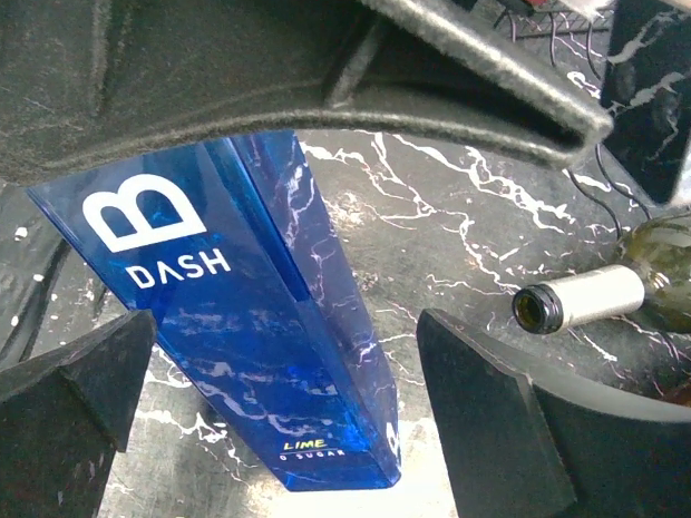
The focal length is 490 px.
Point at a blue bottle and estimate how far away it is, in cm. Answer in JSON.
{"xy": [195, 223], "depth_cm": 12.0}
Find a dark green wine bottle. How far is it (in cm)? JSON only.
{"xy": [680, 277], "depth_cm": 27.8}
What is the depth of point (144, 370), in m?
0.143
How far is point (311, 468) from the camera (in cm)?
20.7
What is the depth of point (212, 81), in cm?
8.6
